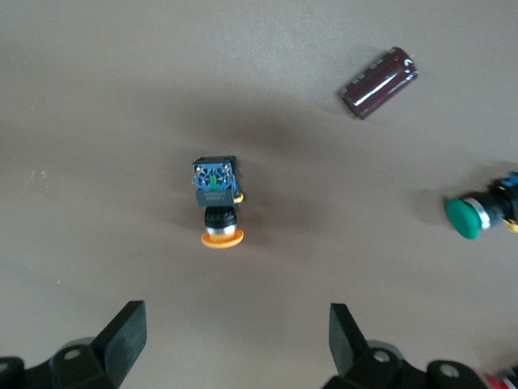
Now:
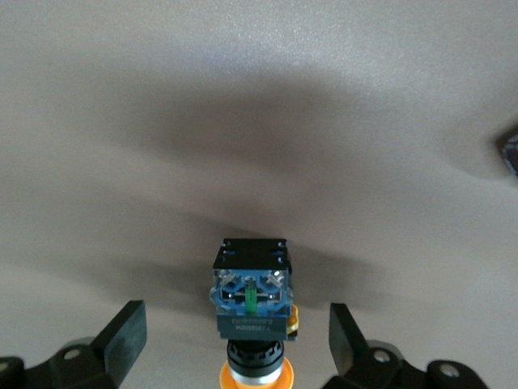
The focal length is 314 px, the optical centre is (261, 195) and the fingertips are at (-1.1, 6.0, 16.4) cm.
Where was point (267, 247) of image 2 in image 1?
[223, 157]
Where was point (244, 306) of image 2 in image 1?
[210, 186]
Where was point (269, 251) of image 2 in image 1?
[223, 158]
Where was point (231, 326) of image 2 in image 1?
[203, 198]
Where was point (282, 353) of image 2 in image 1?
[234, 218]
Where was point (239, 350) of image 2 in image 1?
[210, 214]
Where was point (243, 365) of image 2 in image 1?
[212, 221]
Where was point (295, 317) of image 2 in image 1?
[240, 196]
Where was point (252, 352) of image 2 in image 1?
[216, 213]
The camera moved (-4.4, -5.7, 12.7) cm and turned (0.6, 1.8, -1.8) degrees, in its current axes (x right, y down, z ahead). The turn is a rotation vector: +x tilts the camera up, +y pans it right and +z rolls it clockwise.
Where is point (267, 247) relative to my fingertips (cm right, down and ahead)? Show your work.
Match in image 1: (223, 157)
Lens distortion: small
With the camera's turn undone = (223, 157) rotated by (-0.6, -1.8, 1.8) degrees = (214, 159)
Disparity in y = 159 - 247 = -88 px
Pixels from centre = 159 - 195 = -36 px
Depth = (focal length * move down - pixels from centre * move ahead) / disparity = (314 * (-5.7) - (-36) * 12.7) / (-88) = (-1789.8 - (-457.2)) / (-88) = -1332.6 / (-88) = 15.1 cm
Right of the camera = (x - centre x) * depth / focal length = (267 - 261) * 15.1 / 314 = 0.3 cm
Down from the camera = (y - centre y) * depth / focal length = (247 - 195) * 15.1 / 314 = 2.5 cm
From the fingertips = (right, down, depth) - fingertips = (0.3, 2.5, 15.1) - (-1.1, 6.0, 16.4) = (1.4, -3.5, -1.3) cm
Between the fingers? no
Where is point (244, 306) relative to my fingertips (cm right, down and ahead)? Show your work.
Match in image 1: (210, 186)
Lens distortion: small
With the camera's turn undone = (210, 186) rotated by (-0.6, -1.8, 1.8) degrees = (200, 187)
Disparity in y = 187 - 306 = -119 px
Pixels from centre = 187 - 195 = -8 px
Depth = (focal length * move down - pixels from centre * move ahead) / disparity = (314 * (-5.7) - (-8) * 12.7) / (-119) = (-1789.8 - (-101.6)) / (-119) = -1688.2 / (-119) = 14.2 cm
Right of the camera = (x - centre x) * depth / focal length = (244 - 261) * 14.2 / 314 = -0.8 cm
Down from the camera = (y - centre y) * depth / focal length = (306 - 195) * 14.2 / 314 = 5.0 cm
From the fingertips = (right, down, depth) - fingertips = (-0.8, 5.0, 14.2) - (-1.1, 6.0, 16.4) = (0.3, -1.0, -2.2) cm
Between the fingers? maybe
